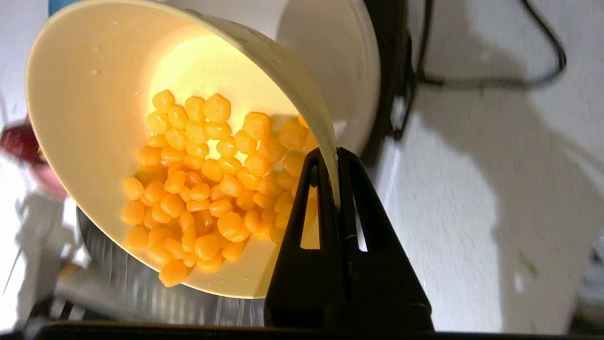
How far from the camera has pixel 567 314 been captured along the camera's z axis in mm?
323

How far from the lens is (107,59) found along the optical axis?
0.15 m

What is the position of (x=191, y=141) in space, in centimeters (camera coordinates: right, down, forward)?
(-6.7, -1.8, 18.1)

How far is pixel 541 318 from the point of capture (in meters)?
0.33

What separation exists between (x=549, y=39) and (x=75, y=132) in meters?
0.44

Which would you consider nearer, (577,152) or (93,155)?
(93,155)

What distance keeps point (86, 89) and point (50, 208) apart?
58.9cm

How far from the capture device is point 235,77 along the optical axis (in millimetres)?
167

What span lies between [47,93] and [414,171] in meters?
0.36

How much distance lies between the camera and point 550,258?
1.079 ft

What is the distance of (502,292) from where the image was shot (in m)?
0.34

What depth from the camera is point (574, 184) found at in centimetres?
32.3

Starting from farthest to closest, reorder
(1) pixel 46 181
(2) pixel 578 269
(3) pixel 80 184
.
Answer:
(1) pixel 46 181, (2) pixel 578 269, (3) pixel 80 184

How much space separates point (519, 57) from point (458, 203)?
0.18 metres

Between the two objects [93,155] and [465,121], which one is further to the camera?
[465,121]

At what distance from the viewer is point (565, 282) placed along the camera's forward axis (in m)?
0.32

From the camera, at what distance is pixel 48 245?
575 mm

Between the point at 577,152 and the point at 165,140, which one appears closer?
the point at 165,140

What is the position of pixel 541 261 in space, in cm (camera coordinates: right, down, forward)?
(26.3, 10.0, 33.2)

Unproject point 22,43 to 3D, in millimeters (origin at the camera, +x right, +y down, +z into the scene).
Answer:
(-578, -263, 619)

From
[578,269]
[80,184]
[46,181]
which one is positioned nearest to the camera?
[80,184]

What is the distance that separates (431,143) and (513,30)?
0.485 ft

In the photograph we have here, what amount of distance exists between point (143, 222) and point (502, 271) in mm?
373
